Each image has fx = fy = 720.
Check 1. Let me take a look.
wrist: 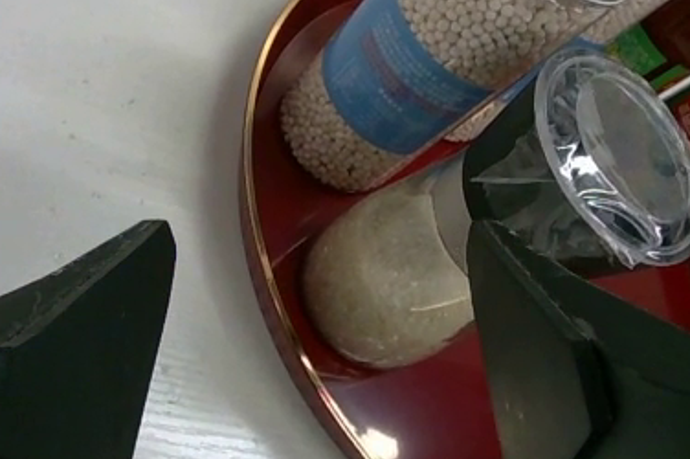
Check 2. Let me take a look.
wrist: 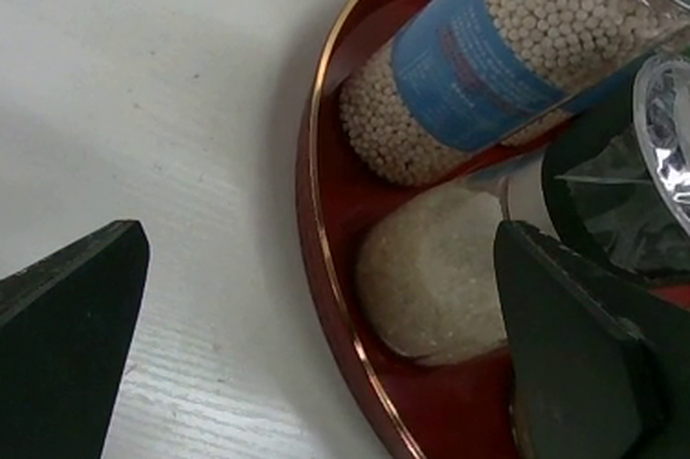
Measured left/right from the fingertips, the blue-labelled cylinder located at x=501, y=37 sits 5.6 cm right.
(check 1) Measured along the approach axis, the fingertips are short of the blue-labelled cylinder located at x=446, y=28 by 8.9 cm.
